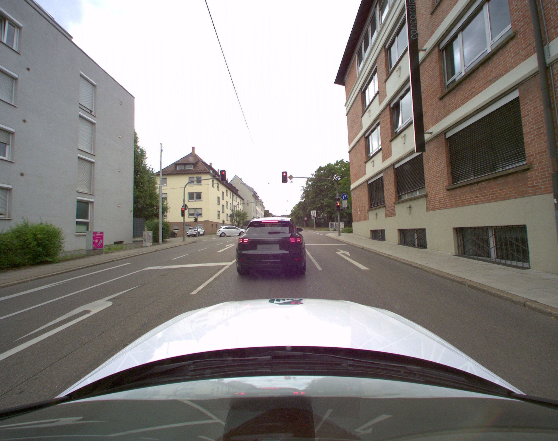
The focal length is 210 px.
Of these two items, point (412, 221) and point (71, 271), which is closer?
point (71, 271)

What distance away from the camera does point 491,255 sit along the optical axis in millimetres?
6742

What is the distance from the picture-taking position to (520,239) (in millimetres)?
5791

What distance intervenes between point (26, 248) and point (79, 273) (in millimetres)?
3242

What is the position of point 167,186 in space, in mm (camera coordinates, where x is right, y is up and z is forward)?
(-20917, 5865, 37936)

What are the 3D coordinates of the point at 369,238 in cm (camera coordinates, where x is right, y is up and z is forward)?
(655, -140, 1590)

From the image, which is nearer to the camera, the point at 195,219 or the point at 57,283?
the point at 57,283

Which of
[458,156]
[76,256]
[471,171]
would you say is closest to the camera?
[471,171]

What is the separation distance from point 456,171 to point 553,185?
3.24 m

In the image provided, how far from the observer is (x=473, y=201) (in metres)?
7.13

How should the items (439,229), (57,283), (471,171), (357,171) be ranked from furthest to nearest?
(357,171), (439,229), (471,171), (57,283)

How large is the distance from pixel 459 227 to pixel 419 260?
7.83ft

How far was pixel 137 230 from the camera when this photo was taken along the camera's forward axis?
1871cm

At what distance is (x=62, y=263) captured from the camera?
926 cm

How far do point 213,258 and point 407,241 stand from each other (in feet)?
33.6

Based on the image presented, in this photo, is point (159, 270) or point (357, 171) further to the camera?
point (357, 171)

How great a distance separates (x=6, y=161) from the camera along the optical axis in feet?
32.3

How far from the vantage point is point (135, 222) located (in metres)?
18.7

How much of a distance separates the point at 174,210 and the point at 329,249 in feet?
113

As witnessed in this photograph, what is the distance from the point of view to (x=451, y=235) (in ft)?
26.5

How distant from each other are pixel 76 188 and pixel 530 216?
828 inches

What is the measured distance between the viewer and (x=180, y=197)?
37751 mm

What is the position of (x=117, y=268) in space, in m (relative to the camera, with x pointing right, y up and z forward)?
(-6.51, -1.90, 8.22)
